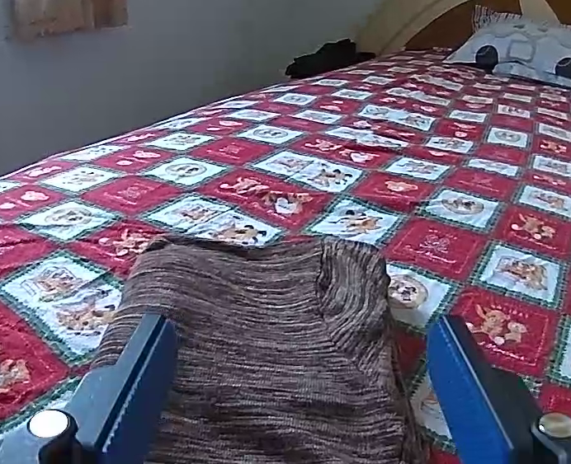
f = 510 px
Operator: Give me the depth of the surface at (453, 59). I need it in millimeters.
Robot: 1532 millimeters
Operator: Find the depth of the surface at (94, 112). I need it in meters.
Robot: 1.542 meters
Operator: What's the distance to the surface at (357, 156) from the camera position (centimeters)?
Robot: 73.1 centimeters
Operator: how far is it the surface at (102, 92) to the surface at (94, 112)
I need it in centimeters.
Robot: 7.1 centimeters
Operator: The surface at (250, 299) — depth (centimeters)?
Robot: 37.1 centimeters
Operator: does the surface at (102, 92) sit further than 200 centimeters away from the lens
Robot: no
